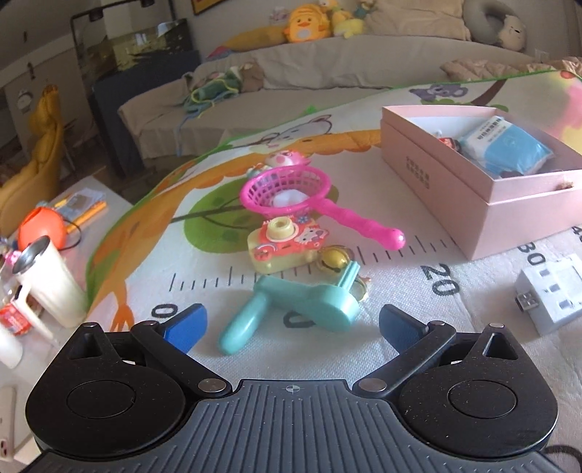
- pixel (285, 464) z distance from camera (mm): 37
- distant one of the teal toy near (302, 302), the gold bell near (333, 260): gold bell
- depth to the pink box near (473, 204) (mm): 154
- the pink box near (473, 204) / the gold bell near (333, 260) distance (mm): 105
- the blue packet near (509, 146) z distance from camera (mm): 220
